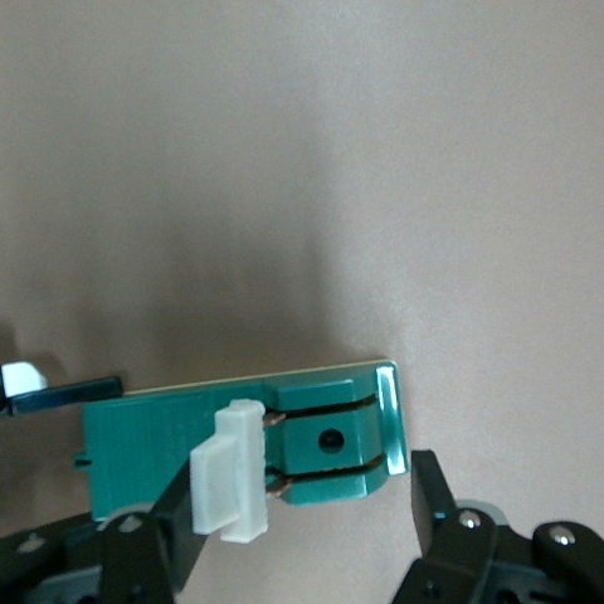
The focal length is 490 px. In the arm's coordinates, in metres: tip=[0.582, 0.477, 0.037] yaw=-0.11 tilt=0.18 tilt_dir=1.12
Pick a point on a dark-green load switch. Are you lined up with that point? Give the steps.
Dark-green load switch: pixel (334, 418)
Where the gripper would land: (312, 478)
Gap right in the image: about 0.008 m
Gap up in the image: about 0.020 m
Image right, in the arm's axes = (cos(yaw), sin(yaw)) = (cos(-0.11), sin(-0.11)) = (0.994, -0.110)
Image up, in the arm's axes = (-sin(yaw), cos(yaw)) = (0.110, 0.994)
Move = gap right * image right + gap up * image up = 0.008 * (0.994, -0.110) + 0.020 * (0.110, 0.994) = (0.010, 0.019) m
Goal = tip + move = (0.582, 0.477) + (0.010, 0.019) = (0.592, 0.496) m
Distance to move = sqrt(0.010^2 + 0.019^2) = 0.021 m
Lined up (within 0.02 m)? 0.021 >= 0.02, so no
